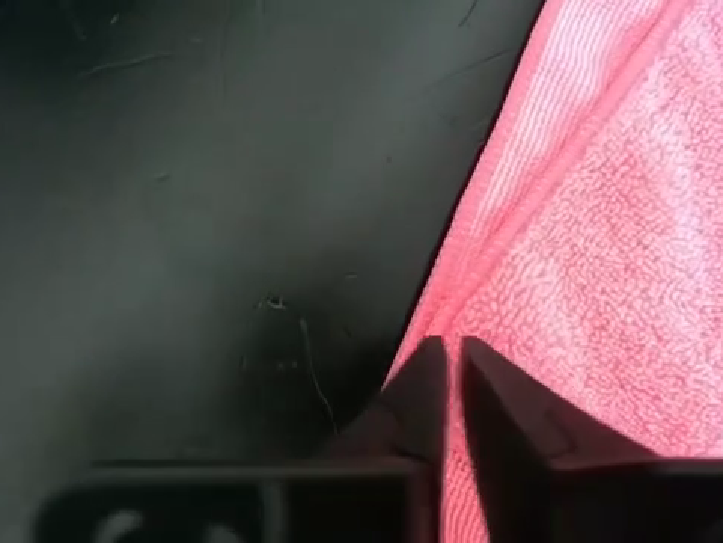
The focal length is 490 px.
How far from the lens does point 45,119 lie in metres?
0.117

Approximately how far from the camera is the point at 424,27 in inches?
5.22

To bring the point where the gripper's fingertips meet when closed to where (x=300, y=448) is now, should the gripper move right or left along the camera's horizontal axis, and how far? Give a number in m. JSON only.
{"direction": "left", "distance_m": 0.035}

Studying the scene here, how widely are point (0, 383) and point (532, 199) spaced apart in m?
0.131

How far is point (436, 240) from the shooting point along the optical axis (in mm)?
128

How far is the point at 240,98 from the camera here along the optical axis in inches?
4.87

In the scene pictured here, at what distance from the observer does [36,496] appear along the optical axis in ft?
0.362

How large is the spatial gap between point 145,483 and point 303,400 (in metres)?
0.084

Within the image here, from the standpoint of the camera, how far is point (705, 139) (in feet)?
0.441

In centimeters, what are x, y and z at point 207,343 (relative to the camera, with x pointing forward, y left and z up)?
(11.8, 3.6, -1.7)

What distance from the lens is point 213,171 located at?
121 mm

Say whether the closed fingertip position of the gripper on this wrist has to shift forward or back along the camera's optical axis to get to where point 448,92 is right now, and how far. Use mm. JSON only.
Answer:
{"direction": "forward", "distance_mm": 24}

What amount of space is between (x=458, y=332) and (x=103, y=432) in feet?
0.276

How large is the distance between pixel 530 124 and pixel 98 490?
0.128 metres

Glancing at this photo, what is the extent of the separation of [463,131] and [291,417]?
0.086 metres

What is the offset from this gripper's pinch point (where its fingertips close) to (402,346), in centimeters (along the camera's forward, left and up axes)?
(1.5, 1.0, 0.1)

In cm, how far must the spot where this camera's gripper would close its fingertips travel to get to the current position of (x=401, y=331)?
2.0

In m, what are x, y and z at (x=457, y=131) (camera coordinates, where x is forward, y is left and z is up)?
(0.131, -0.026, 0.038)

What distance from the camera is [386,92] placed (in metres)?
0.129

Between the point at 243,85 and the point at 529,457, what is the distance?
10.7cm

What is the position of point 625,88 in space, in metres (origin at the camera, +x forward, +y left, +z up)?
(0.135, -0.077, 0.053)

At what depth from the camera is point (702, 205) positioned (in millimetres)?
133
